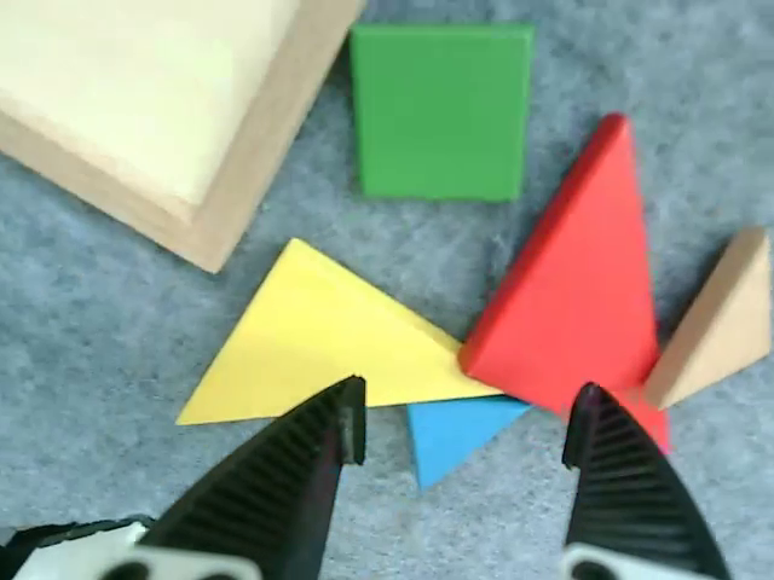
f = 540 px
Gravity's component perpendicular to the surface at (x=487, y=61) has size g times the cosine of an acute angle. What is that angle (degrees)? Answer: 2 deg.
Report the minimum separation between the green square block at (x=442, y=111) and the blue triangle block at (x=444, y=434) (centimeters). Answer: 5.4 cm.
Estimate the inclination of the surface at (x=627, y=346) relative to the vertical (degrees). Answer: 82 deg.
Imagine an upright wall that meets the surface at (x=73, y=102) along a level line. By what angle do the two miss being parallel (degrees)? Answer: 90 deg.
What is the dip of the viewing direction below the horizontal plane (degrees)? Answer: 63 deg.
